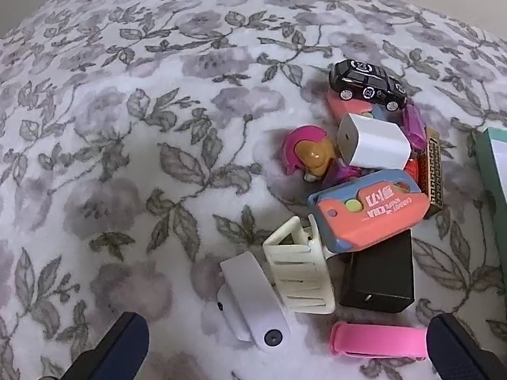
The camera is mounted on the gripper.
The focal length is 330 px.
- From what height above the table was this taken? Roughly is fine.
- ~21 cm.
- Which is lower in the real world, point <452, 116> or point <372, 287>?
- Point <452, 116>.
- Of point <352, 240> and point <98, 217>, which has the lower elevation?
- Point <98, 217>.
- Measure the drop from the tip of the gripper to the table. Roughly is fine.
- ~7 cm.
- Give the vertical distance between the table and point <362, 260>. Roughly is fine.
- ~3 cm.
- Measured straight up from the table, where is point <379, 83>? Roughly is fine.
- ~4 cm.
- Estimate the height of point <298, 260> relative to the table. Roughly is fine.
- ~4 cm.
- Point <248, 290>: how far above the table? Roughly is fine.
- ~4 cm.
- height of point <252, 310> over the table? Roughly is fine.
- ~4 cm.
